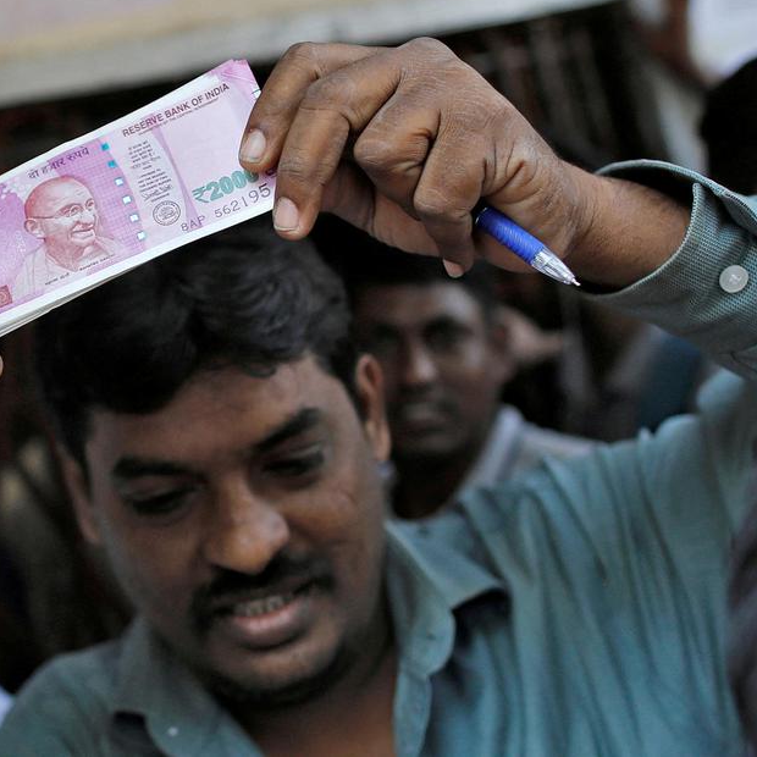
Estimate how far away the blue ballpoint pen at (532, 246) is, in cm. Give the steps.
Edge pixels: (476, 210), (579, 285)
Actual span across the line of sight ≈ 12.8 cm
Apparent span = √((579 − 476)² + (285 − 210)²) = 127 px
Focal length ≈ 1310 px
Distance = focal length × actual span / apparent span = 1310 × 12.8 / 127 = 132.0 cm
